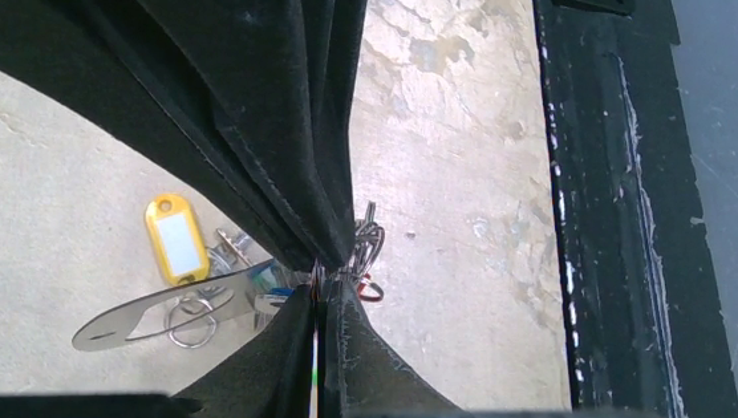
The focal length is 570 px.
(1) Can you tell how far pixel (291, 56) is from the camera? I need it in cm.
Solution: 6.8 centimeters from the camera.
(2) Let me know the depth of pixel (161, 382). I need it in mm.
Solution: Around 257 millimeters.
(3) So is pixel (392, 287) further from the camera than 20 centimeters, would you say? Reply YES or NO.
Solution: YES
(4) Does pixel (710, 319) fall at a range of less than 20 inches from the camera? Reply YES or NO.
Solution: YES
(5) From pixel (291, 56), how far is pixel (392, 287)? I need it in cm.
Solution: I get 25.0 centimeters.
